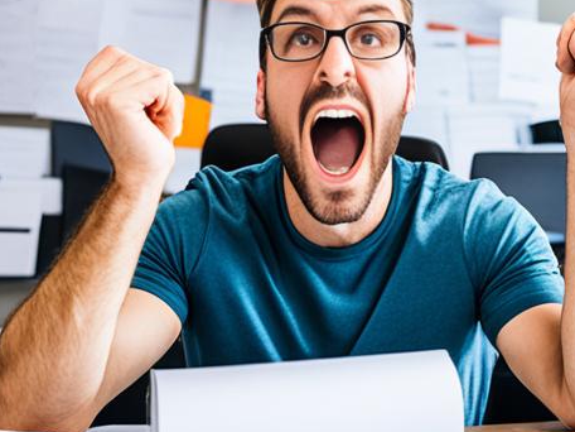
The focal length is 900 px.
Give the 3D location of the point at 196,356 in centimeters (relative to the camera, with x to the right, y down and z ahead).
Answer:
(-11, 17, 117)

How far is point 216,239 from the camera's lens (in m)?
1.14

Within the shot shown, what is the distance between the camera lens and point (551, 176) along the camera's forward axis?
5.64ft

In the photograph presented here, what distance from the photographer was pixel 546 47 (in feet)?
7.52

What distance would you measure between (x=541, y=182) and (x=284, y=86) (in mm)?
749

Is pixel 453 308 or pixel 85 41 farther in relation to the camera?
pixel 85 41

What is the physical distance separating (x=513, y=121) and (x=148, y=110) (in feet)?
5.01

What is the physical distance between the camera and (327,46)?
1.15m

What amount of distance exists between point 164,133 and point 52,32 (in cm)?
125

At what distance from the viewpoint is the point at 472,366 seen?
1121 mm

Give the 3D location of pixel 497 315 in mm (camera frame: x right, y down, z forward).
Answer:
(245, 116, 1042)

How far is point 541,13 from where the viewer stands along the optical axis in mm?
2347

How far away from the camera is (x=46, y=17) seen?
6.83 ft

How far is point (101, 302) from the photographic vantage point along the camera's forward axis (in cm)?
93

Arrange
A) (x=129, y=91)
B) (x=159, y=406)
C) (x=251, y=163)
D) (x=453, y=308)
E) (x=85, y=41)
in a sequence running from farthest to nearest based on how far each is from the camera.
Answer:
(x=85, y=41), (x=251, y=163), (x=453, y=308), (x=129, y=91), (x=159, y=406)

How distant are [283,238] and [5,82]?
1.14 m

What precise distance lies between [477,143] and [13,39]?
1121 mm

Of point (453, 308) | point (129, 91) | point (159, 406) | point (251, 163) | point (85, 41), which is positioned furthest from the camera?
point (85, 41)

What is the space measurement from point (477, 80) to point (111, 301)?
1556mm

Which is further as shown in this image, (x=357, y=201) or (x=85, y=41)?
(x=85, y=41)

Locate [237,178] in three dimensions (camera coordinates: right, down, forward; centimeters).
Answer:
(-7, -5, 125)

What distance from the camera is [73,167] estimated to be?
1.91m

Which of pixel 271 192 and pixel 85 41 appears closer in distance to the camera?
pixel 271 192
